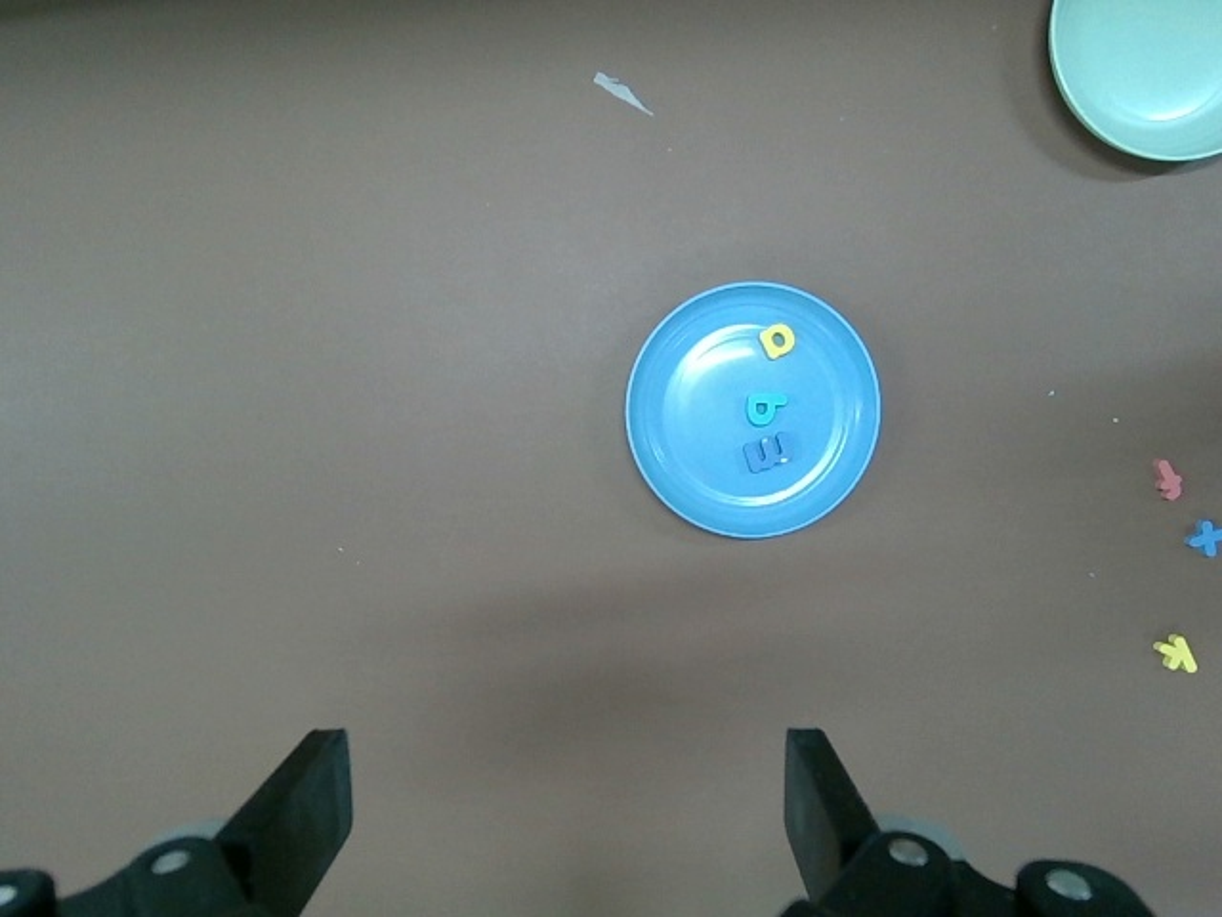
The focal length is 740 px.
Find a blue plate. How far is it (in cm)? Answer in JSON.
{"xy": [749, 438], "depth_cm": 58.5}
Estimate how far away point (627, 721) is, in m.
0.61
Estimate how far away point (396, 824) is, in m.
0.62
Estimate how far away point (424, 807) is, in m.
0.62
